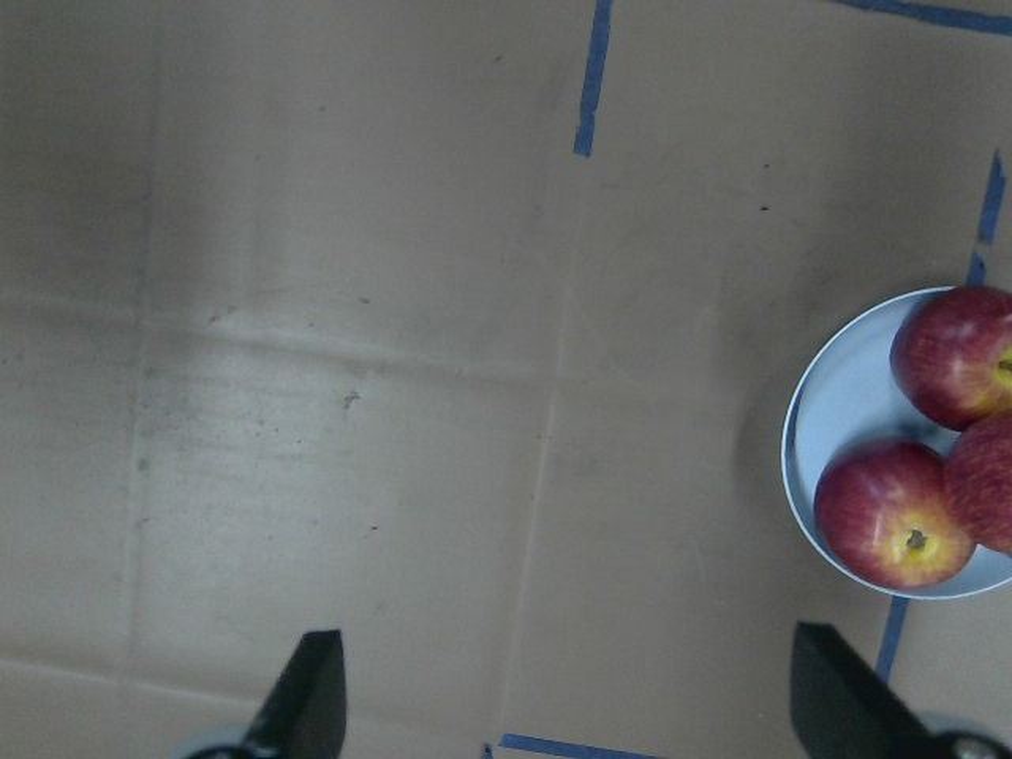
Would the apple at 883,517 go between two walls 9 cm apart?
[A] No [B] Yes
[B]
i need the depth for the apple at 883,517
[A] 38 cm [B] 19 cm
[A]
